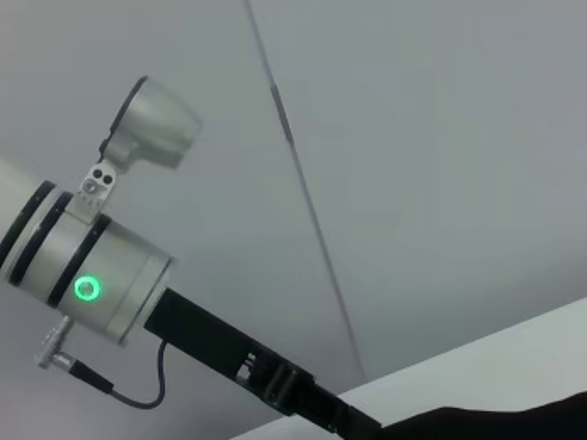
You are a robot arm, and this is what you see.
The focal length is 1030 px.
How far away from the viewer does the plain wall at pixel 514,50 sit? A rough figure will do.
~80 cm
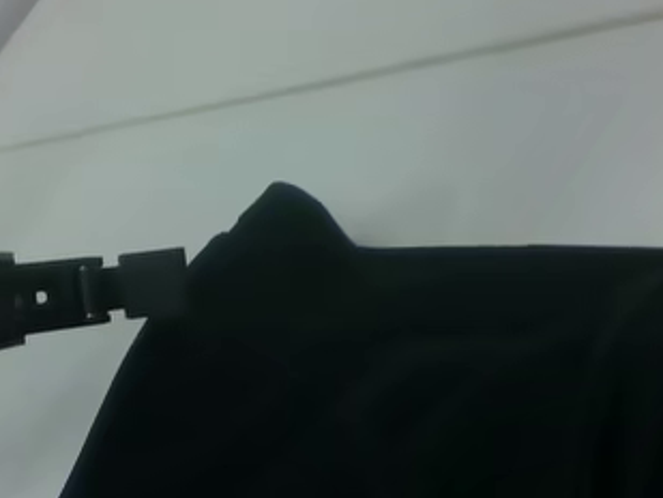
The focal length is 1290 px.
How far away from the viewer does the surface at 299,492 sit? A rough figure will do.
~35 cm
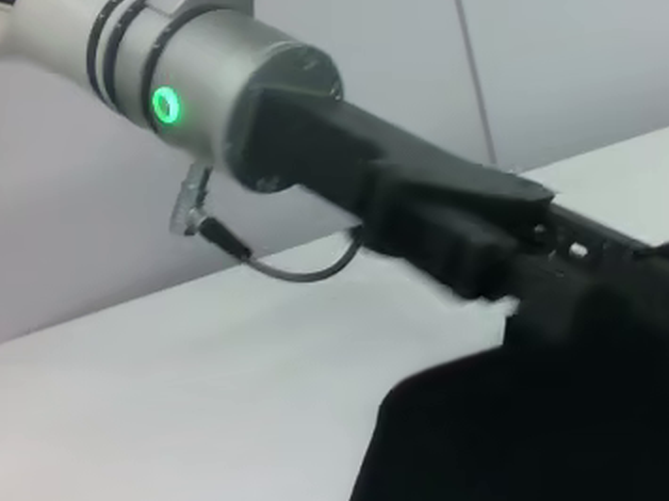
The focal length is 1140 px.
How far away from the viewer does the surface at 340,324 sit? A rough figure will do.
~63 cm
